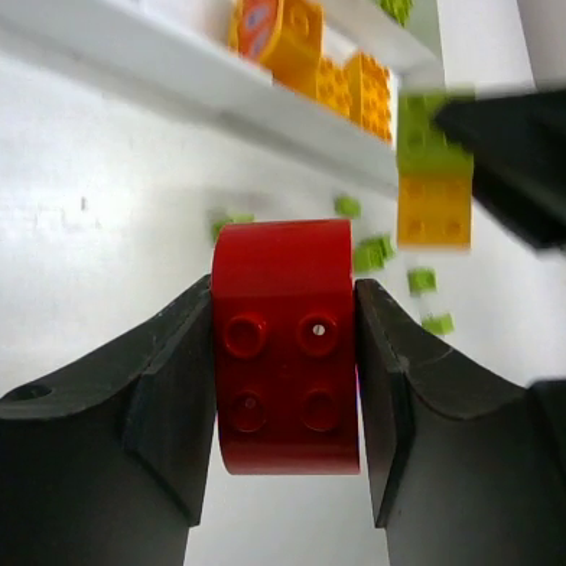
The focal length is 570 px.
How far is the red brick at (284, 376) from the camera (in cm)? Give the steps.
Actual span ≈ 5.9 cm
Edge pixels: (280, 222), (288, 472)
Apparent span = sqrt((288 - 280)^2 + (472 - 222)^2) = 250 px
Distance from the camera = focal length * actual span / apparent span = 570 * 5.9 / 250 = 13.5 cm
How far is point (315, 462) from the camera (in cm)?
12.9
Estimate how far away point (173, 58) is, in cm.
23.8
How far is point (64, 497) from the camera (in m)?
0.056
